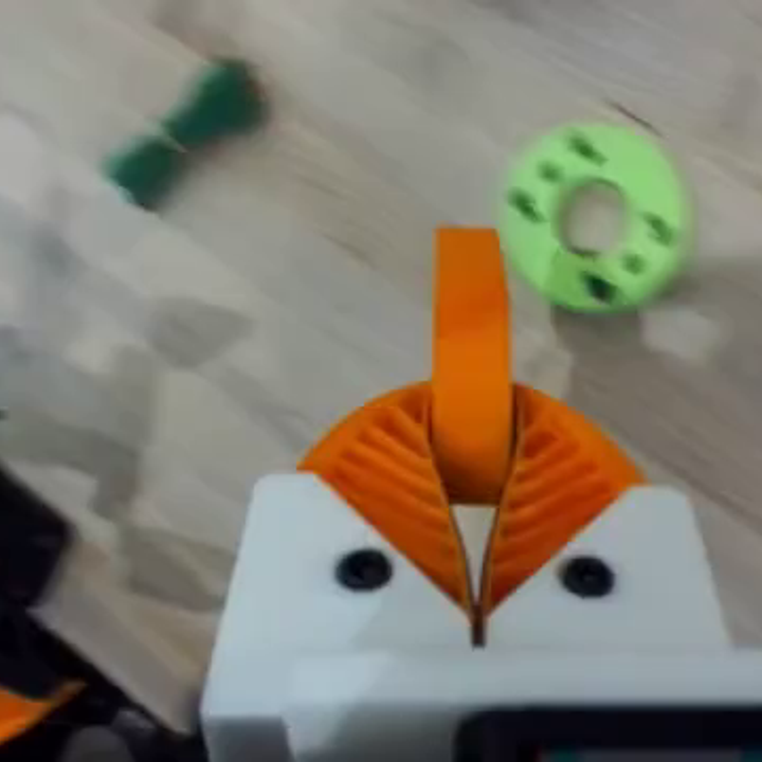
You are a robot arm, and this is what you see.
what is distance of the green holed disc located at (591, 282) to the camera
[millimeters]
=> 380
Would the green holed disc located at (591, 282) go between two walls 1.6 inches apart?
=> No.
